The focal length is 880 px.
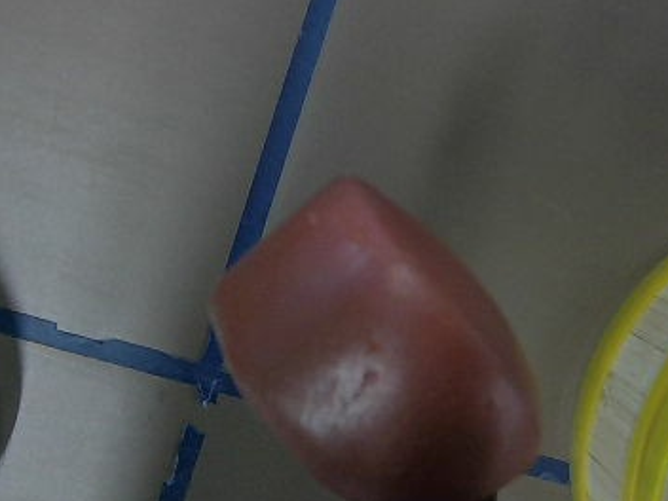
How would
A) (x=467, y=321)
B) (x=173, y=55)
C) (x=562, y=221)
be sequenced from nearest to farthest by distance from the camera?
(x=467, y=321), (x=173, y=55), (x=562, y=221)

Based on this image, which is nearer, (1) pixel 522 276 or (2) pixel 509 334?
(2) pixel 509 334

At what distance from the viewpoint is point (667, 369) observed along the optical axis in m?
0.33

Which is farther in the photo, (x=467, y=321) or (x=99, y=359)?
(x=99, y=359)

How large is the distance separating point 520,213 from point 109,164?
169mm

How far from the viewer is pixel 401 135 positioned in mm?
358

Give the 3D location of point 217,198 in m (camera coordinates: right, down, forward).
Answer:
(-0.047, -0.021, 0.356)

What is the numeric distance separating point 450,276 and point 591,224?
238mm

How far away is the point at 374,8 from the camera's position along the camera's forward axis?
13.76 inches

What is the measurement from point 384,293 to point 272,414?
0.03 metres

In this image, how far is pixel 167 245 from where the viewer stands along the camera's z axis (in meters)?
0.36

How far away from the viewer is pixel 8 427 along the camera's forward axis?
1.192ft

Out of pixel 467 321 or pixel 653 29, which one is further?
pixel 653 29

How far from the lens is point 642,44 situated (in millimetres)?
361

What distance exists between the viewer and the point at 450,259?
0.16 meters

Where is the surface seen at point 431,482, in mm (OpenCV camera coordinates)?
(16, 38, 144)

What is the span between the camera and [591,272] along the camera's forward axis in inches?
14.71

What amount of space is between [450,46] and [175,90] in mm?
112

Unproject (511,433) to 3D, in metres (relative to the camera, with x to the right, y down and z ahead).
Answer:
(0.030, 0.031, 0.148)

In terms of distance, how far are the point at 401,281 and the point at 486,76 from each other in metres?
0.23

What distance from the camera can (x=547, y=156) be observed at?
365 millimetres

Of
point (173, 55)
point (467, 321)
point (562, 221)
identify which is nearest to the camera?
point (467, 321)

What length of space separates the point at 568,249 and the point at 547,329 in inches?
1.39
